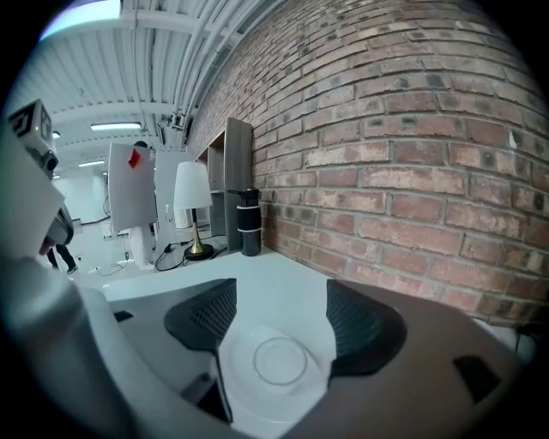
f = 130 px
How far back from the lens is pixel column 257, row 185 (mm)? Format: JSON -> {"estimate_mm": 580}
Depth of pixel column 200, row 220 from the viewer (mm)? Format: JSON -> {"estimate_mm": 1144}
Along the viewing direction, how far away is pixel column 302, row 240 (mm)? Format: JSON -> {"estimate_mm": 426}
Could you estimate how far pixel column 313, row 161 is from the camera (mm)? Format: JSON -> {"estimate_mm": 359}
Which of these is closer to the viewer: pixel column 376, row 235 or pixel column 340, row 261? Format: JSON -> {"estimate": "pixel column 376, row 235"}
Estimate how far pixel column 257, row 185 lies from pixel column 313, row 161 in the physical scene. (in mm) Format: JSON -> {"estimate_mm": 296}
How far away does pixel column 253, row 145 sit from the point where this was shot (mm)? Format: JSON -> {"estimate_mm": 571}
